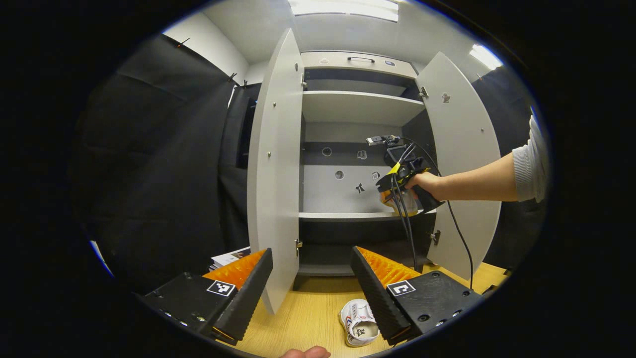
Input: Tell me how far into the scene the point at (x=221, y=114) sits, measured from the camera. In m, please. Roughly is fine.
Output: about 0.79 metres
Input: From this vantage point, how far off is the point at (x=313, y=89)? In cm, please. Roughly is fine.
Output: about 61 centimetres
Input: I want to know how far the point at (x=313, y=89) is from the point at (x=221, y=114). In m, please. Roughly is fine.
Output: about 0.61 metres
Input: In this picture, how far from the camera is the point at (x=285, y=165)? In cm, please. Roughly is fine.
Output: about 31 centimetres
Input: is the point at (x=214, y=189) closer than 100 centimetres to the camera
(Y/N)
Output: Y
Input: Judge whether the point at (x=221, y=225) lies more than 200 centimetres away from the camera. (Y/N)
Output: N
